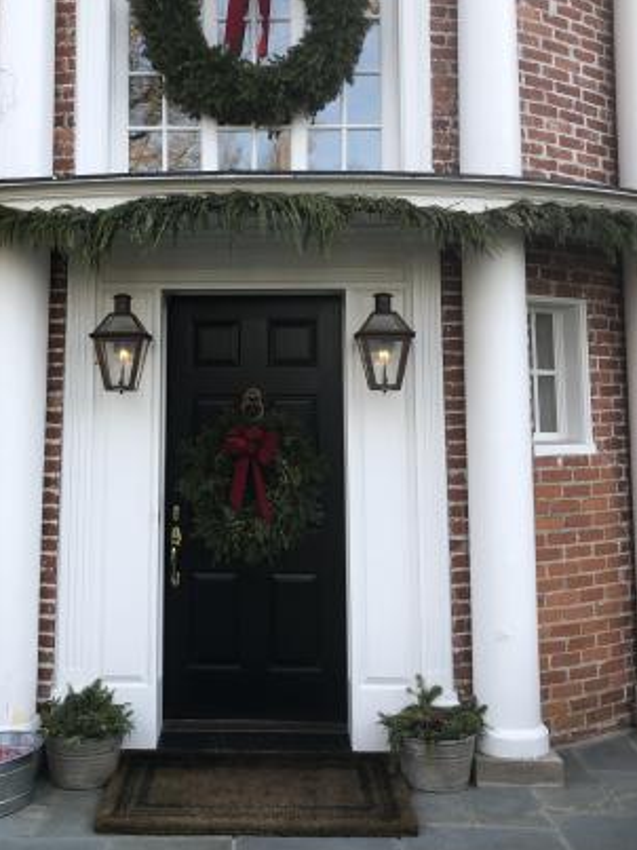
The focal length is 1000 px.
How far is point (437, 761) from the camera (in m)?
5.074
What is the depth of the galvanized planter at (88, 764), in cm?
512.5
